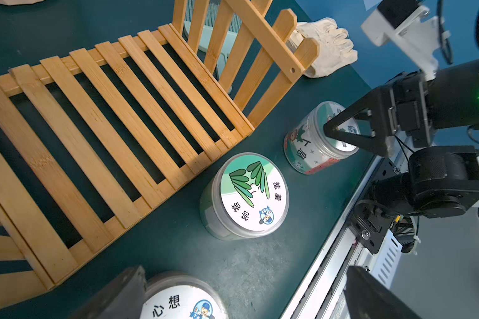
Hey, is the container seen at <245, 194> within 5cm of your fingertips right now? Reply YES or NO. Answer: NO.
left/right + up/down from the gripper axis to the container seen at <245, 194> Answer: 0.1cm right, 4.3cm down.
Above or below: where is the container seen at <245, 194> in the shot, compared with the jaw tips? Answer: Above.
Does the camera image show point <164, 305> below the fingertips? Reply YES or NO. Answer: YES.
